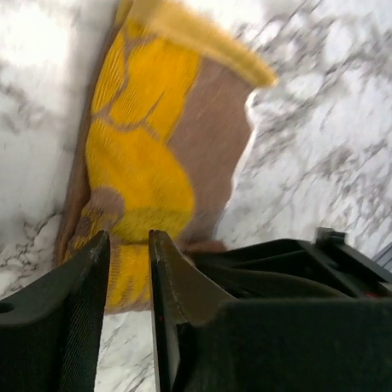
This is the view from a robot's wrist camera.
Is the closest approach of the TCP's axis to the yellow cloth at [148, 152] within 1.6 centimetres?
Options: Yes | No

No

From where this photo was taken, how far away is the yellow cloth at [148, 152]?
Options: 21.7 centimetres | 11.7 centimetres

21.7 centimetres

